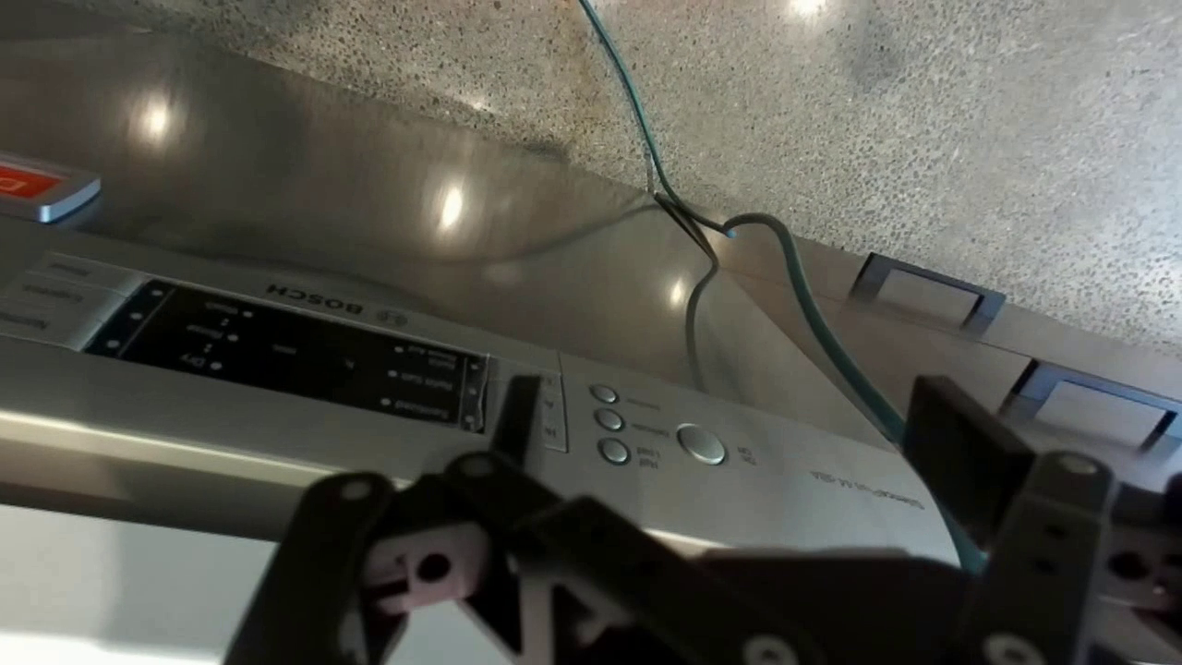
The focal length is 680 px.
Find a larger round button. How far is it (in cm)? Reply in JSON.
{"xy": [701, 444], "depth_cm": 27.1}
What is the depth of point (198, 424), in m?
0.192
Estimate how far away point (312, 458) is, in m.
0.196
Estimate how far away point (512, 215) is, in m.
0.569
